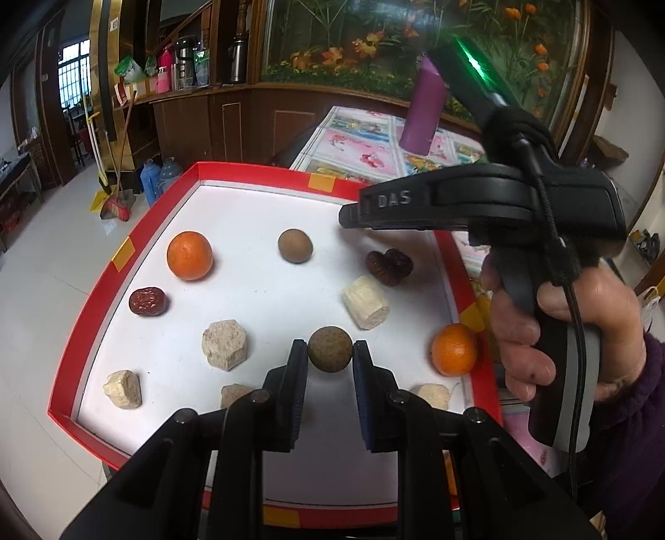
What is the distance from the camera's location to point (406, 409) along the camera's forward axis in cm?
7.0

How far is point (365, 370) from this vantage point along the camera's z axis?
9.6 centimetres

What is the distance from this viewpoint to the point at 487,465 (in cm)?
4.2

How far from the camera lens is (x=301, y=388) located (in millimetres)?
96

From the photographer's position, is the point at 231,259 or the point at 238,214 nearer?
the point at 231,259

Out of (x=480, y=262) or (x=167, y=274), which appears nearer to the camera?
(x=167, y=274)

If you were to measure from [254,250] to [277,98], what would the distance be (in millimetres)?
1302

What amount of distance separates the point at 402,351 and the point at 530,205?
121 millimetres

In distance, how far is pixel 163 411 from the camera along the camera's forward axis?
0.345 ft

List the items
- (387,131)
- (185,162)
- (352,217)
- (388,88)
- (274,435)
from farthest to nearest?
1. (185,162)
2. (388,88)
3. (387,131)
4. (352,217)
5. (274,435)

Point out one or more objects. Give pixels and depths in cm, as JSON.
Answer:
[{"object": "brown round fruit", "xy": [330, 349], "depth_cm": 11.5}, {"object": "red-rimmed tray", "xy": [257, 173], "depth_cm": 23.2}]

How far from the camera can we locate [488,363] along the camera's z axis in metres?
0.14

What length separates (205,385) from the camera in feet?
0.40

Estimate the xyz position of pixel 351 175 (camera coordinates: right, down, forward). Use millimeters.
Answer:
(29, -140, 319)

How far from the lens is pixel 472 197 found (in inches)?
2.83

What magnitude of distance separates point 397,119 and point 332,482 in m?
0.68

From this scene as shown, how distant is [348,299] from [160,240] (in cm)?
16.2

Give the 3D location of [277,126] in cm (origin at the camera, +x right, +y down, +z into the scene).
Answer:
(-28.8, -84.5, 120.4)
